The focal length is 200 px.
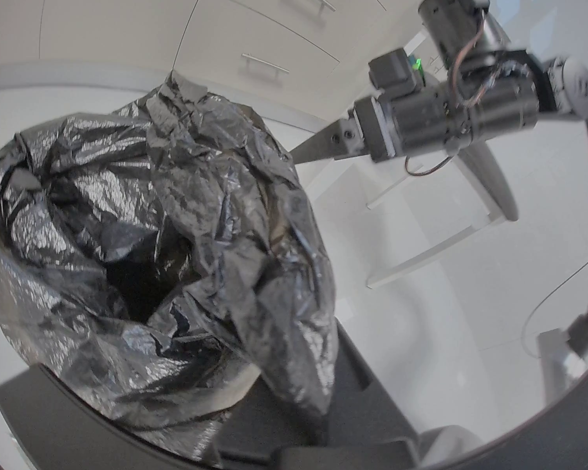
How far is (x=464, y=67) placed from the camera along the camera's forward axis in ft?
0.270

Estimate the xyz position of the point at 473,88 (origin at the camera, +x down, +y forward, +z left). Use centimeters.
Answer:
(-10.0, 8.4, -12.4)

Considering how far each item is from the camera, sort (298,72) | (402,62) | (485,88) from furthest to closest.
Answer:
(298,72) > (402,62) > (485,88)

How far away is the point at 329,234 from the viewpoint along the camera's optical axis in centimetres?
62.0

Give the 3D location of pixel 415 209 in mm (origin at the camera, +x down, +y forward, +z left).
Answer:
(-143, 1102, -746)

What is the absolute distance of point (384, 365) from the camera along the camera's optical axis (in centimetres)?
49.3

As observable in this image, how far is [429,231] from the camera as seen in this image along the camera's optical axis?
1.052 m

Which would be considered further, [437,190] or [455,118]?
[437,190]

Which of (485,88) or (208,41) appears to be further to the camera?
(208,41)

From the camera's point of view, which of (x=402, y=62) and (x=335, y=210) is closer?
(x=402, y=62)

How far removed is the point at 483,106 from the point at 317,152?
0.133 metres

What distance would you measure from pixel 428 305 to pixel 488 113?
0.875m

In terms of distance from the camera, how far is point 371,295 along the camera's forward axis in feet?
1.941

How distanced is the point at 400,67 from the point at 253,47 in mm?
496

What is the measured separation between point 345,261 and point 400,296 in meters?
0.279

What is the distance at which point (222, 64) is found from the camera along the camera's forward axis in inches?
16.56

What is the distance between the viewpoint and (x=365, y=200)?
84.4 centimetres

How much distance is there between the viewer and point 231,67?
43.6 cm

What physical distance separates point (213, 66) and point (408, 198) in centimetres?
120.5

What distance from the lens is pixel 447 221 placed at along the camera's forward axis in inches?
37.79

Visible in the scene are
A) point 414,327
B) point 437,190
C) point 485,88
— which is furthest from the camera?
point 437,190

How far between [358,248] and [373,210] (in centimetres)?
26.7

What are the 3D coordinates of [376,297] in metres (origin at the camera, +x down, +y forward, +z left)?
(0.204, 0.598, -0.254)
